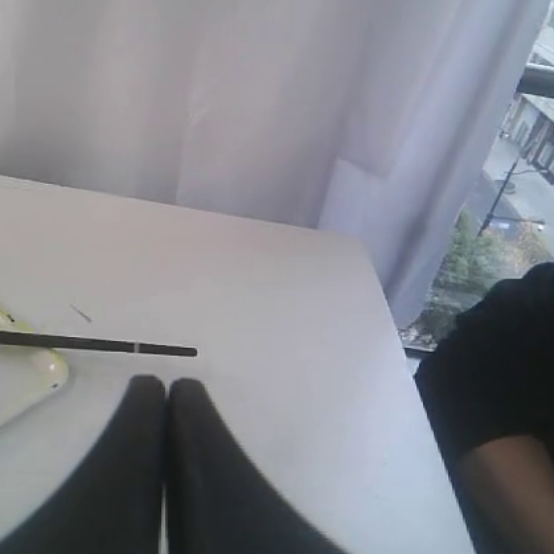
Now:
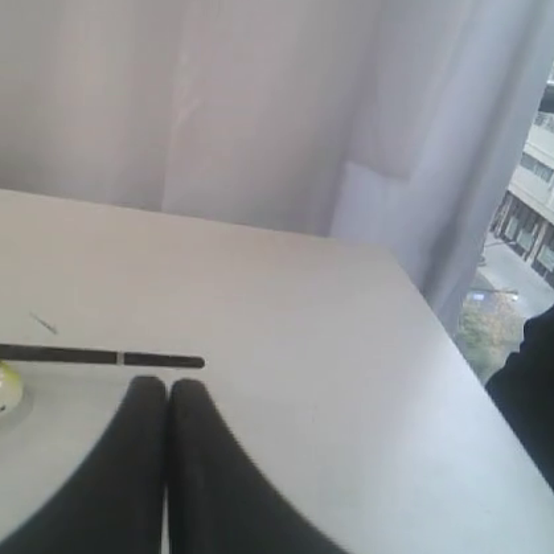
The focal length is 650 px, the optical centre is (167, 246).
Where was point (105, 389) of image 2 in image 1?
[126, 370]
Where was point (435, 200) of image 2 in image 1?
[409, 198]
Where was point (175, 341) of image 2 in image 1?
[180, 330]
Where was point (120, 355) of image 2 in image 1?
[136, 345]
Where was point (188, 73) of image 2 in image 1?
[201, 90]
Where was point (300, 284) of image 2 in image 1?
[284, 277]
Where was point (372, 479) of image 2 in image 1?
[312, 442]
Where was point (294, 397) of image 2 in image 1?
[265, 377]
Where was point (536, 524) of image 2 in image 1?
[423, 478]
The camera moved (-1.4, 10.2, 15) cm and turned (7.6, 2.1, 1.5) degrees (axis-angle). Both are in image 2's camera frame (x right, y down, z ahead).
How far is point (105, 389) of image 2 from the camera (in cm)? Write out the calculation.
Match in image 1: (126, 370)
Lens distortion: small
Corrected for the turn = (126, 370) rotated by (-7.6, -2.1, -1.5) degrees = (105, 464)
Shift in y = 464 - 389 = 75 px
Pixels from centre = 464 - 246 = 218 px
Depth = (focal length × move down - pixels from centre × move ahead) / shift = (650 × 10.2 - 218 × 15) / 75 = (6630 - 3270) / 75 = 3360 / 75 = 44.8 cm
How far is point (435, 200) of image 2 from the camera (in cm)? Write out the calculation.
Match in image 1: (409, 198)
Lens distortion: small
Corrected for the turn = (409, 198) rotated by (-7.6, -2.1, -1.5) degrees = (382, 278)
Shift in y = 278 - 200 = 78 px
Pixels from centre = 278 - 246 = 32 px
Depth = (focal length × move down - pixels from centre × move ahead) / shift = (650 × 10.2 - 32 × 15) / 78 = (6630 - 480) / 78 = 6150 / 78 = 78.8 cm
